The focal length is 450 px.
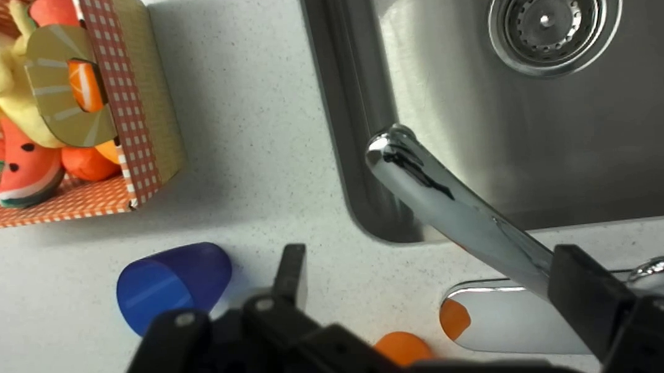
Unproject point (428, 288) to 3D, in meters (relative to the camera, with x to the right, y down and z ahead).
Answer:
(0.081, 0.085, 0.375)

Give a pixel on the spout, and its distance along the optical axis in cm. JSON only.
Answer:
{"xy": [460, 206], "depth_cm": 21.5}

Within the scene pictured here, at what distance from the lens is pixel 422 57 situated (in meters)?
0.339

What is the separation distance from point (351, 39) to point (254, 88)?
91 mm

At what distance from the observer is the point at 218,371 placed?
0.366 ft

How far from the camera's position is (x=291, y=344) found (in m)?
0.094

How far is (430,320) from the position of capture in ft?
1.249

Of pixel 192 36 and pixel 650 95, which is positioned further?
pixel 192 36

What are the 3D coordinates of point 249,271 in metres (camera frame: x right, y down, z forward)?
(-0.078, 0.081, 0.428)

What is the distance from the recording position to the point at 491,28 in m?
0.321

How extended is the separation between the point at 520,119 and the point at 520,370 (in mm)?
268

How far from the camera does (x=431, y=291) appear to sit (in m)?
0.375

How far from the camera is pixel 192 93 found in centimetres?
40.3

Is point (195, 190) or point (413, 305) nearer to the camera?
point (413, 305)

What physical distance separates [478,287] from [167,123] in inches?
11.47

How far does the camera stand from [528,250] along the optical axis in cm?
23.1

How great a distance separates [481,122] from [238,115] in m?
0.200

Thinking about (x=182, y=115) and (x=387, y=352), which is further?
(x=182, y=115)
